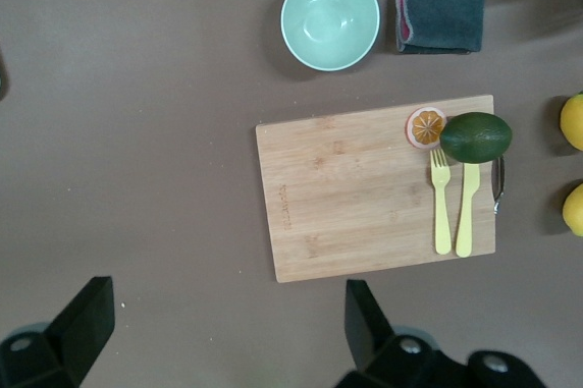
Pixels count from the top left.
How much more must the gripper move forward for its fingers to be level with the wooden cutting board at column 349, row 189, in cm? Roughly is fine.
39 centimetres

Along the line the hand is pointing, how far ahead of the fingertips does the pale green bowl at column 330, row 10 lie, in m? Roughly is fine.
0.37 metres

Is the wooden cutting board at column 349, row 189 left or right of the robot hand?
right

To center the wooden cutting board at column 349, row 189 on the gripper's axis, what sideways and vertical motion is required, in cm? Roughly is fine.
right by 14 centimetres, down by 5 centimetres

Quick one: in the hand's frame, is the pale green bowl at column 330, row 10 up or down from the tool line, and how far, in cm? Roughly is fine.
up by 19 centimetres

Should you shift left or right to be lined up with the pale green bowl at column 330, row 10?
right

